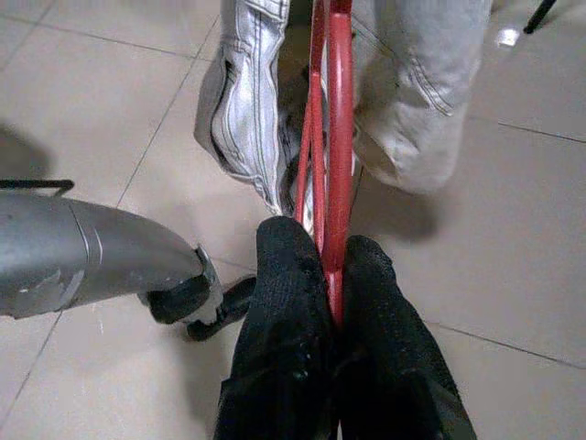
**So how far is pixel 17,32 from pixel 178,266, in centimetres? Roughly is fine.**
130 cm

**Is pixel 145,355 farther from the camera than pixel 156,286, or is it the other way around?**
Pixel 145,355

**So how far away from us is pixel 17,32 in this picture, in centimetres? Roughly is fine.**
123 cm

**Distance of pixel 162,137 from the lens, in centimetres? Roughly is fine.**
98 cm

**How far does pixel 162,137 sit from pixel 145,355, in centimetres? Roughly is fine.**
54 cm

**Checking: how far is pixel 164,309 from my camera right now, in centimetres? Roughly is fine.**
46 cm

**As seen in the photo, which lies farther from the camera: pixel 132,44 or pixel 178,266?**
Pixel 132,44

**What's the length of the vector from pixel 156,286 to pixel 132,44, in centimetres? Roughly is fine.**
101 cm

